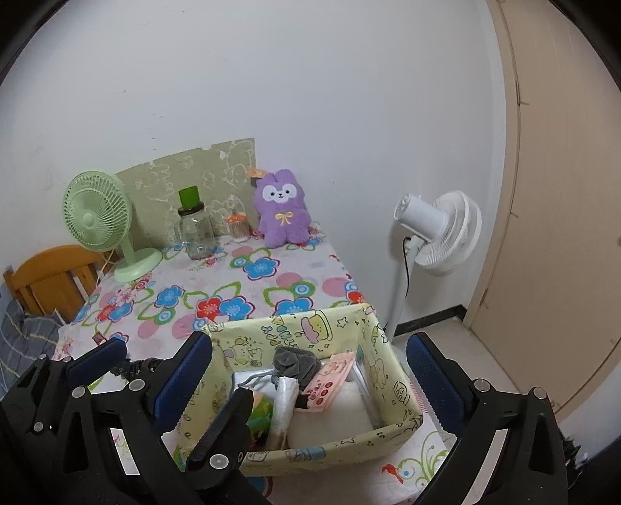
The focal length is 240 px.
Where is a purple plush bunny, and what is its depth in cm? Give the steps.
Pixel: (279, 197)
Endpoints: (258, 212), (304, 204)
Apparent size = √((304 − 258)² + (212 − 204)²) = 47 px
Physical size ≈ 12.3 cm
Depth = focal length × physical size ÷ apparent size = 240 × 12.3 ÷ 47 = 62.8 cm
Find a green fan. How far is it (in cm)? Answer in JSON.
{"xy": [106, 209], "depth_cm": 39.1}
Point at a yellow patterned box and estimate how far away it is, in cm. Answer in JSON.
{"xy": [244, 346], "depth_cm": 26.3}
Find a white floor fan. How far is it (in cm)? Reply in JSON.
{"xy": [445, 228], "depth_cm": 62.4}
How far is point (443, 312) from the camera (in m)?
1.211
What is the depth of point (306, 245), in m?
0.611
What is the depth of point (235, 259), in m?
0.573
